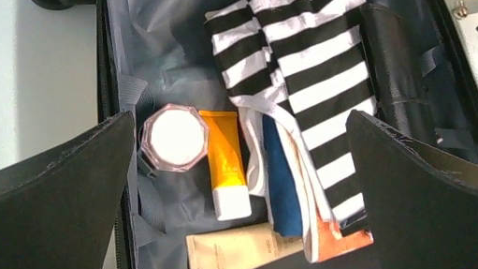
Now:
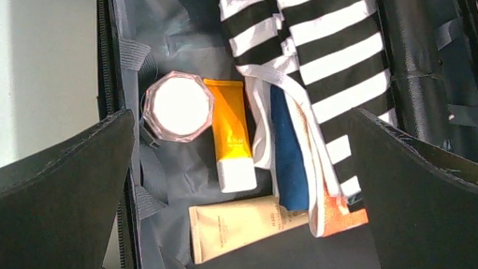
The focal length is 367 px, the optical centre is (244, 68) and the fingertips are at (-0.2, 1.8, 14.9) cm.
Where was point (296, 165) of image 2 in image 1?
[288, 191]
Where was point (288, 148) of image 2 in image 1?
[280, 175]
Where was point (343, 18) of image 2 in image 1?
[329, 49]
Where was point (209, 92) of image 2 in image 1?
[203, 122]
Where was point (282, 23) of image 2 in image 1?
[271, 56]
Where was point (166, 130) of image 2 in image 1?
[163, 161]
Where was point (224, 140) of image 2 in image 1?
[219, 169]
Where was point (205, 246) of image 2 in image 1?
out of view
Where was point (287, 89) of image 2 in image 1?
[278, 118]
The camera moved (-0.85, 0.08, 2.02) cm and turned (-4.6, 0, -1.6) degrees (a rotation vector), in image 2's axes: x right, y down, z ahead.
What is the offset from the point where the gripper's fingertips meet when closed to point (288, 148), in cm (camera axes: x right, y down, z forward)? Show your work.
Same point in image 1: (280, 175)
Lens distortion: small, but the parallax is too slight for a reliable depth
Depth by eye ≈ 34.2 cm
Right of the camera = (x − centre x) × depth ÷ focal length = (288 − 244) × 34.2 ÷ 367 = 4.1 cm
Down from the camera = (y − centre y) × depth ÷ focal length = (148 − 68) × 34.2 ÷ 367 = 7.5 cm
From the fingertips = (right, down, depth) − fingertips = (4.1, 7.5, 34.2) − (-0.2, 1.8, 14.9) = (4.3, 5.7, 19.3) cm
Would closing now pinch that exact spot? no
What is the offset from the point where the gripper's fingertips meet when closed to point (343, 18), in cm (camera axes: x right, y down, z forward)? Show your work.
Same point in image 1: (329, 49)
Lens distortion: small, but the parallax is too slight for a reliable depth
Depth by eye ≈ 35.5 cm
Right of the camera = (x − centre x) × depth ÷ focal length = (343 − 244) × 35.5 ÷ 367 = 9.6 cm
Down from the camera = (y − centre y) × depth ÷ focal length = (18 − 68) × 35.5 ÷ 367 = -4.8 cm
From the fingertips = (right, down, depth) − fingertips = (9.6, -4.8, 35.5) − (-0.2, 1.8, 14.9) = (9.8, -6.6, 20.6) cm
Would closing now pinch that exact spot? no
